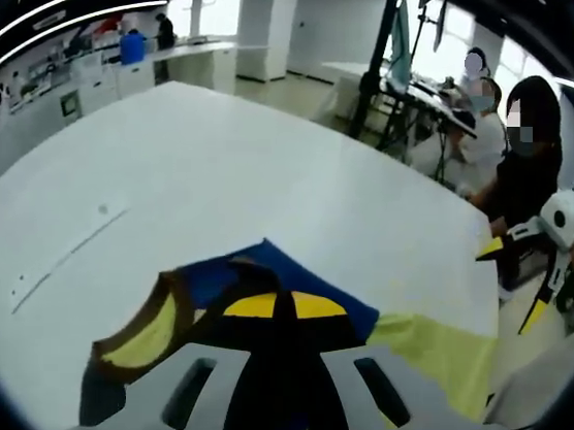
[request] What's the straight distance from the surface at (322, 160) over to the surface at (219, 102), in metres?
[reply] Around 0.37 metres, point to point.
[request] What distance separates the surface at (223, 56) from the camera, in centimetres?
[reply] Looks like 211 centimetres.
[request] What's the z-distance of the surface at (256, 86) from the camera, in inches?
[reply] 123 inches, roughly.
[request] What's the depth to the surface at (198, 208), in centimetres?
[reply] Roughly 28 centimetres.
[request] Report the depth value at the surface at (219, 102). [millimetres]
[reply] That's 540 millimetres.
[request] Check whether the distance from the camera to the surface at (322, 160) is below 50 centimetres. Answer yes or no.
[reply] yes
